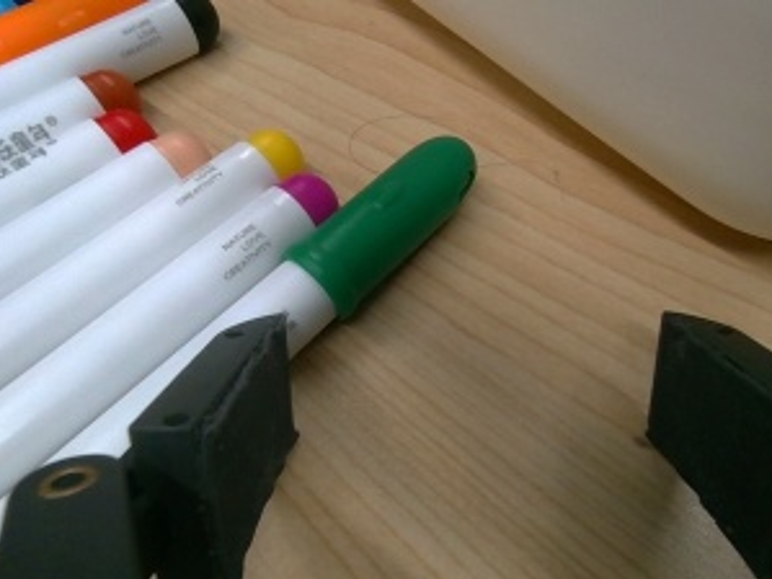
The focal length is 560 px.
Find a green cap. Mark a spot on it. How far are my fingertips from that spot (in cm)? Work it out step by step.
Where the fingertips would meet: at (469, 343), depth ≈ 11.2 cm
Green cap: at (391, 218), depth ≈ 11.5 cm
Forward = object depth - fingertip depth = 11.5 - 11.2 = 0.3 cm
Right of the fingertips ≈ -1.6 cm
Down from the fingertips ≈ -2.5 cm
Straight-line distance = √(forward² + right² + down²) = √(0.3² + (-1.6)² + (-2.5)²) = 3.0 cm
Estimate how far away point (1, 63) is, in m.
0.140
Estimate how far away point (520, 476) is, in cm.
10.2
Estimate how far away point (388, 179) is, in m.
0.119
